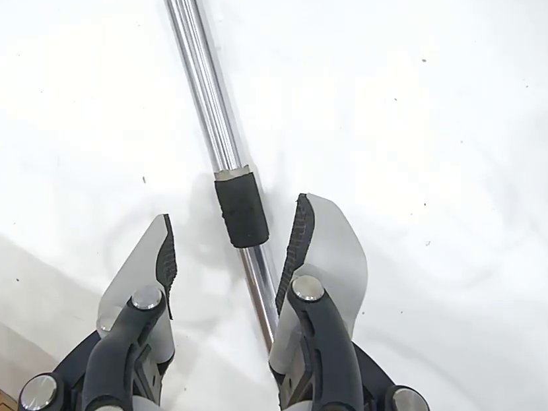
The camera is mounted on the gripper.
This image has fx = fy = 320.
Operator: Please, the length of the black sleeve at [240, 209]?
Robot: about 3.6cm
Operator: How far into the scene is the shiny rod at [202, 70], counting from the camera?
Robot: about 13.2cm
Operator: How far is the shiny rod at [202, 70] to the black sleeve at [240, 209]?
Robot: about 6.1cm
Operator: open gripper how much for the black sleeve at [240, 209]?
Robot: about 1.8cm
